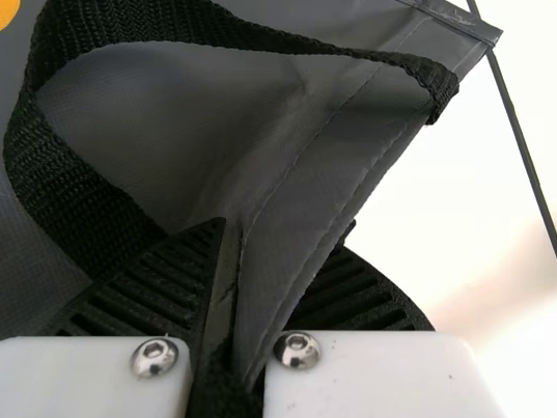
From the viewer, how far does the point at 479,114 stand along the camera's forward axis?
1.563ft

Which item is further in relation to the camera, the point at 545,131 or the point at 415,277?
the point at 545,131

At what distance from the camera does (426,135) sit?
17.01 inches

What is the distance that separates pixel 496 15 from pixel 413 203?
332mm

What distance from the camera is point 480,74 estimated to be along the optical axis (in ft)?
1.622

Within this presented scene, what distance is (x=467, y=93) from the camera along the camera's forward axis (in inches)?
18.69

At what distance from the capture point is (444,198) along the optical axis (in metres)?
0.424

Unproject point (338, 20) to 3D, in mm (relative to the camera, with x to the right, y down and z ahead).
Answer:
(37, -115, 241)

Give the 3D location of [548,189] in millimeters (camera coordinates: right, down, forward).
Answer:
(341, -25, 506)

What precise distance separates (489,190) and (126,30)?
1.371 feet

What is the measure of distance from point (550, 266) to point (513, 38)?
308 mm

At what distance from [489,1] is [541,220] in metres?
0.301

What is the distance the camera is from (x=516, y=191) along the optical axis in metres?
0.478

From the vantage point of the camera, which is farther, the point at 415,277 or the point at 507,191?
the point at 507,191

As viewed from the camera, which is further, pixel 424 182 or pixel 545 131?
pixel 545 131

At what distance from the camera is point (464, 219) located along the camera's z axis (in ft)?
1.415

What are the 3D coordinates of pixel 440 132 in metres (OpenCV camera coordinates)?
(0.178, -0.085, 0.442)

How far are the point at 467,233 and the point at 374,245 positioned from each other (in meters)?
0.124

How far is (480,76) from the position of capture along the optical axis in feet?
1.618

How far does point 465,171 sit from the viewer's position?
44.7 cm

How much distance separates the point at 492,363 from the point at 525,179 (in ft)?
0.737
